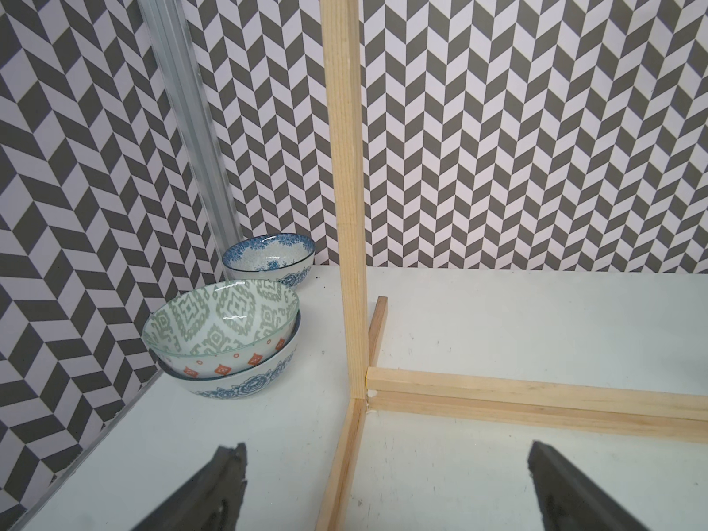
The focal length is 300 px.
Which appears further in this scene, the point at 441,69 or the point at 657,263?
the point at 657,263

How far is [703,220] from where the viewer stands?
389 millimetres

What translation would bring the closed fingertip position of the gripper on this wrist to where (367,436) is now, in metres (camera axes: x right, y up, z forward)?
(0.006, -0.077, 0.146)

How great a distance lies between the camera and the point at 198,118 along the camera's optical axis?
427mm

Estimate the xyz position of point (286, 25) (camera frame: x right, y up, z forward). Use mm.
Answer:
(-79, 271, 384)

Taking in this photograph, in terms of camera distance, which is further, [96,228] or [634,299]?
[634,299]

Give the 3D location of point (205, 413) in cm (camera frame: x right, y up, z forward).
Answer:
(-13.7, -13.1, 27.7)

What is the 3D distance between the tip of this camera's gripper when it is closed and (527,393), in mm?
181

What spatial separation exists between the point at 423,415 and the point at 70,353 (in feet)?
1.10

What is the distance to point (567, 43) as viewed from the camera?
346mm

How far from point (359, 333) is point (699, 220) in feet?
1.70

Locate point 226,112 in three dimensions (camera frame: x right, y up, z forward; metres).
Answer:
(-0.175, 0.197, 0.439)

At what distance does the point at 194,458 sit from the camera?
0.25 meters

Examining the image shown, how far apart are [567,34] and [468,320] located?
329 mm

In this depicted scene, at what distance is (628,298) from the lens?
0.38 meters

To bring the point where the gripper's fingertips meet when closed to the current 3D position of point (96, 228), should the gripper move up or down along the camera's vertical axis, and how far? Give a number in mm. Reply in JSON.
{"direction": "up", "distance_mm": 90}

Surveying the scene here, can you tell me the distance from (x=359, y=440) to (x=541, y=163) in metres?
0.40

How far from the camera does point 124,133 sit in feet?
1.16

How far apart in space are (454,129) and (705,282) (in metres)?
0.41

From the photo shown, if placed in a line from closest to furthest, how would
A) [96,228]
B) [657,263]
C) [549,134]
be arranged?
1. [96,228]
2. [549,134]
3. [657,263]

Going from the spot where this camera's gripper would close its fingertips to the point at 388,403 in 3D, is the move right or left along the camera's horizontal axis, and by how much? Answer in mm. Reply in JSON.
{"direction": "right", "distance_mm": 25}

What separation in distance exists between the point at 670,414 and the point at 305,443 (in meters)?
0.28

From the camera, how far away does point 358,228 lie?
0.628ft

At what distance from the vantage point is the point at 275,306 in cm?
32.7

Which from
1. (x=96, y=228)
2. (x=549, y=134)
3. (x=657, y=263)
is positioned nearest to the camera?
(x=96, y=228)

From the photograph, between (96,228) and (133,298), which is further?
(133,298)

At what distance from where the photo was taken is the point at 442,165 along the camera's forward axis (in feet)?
1.39
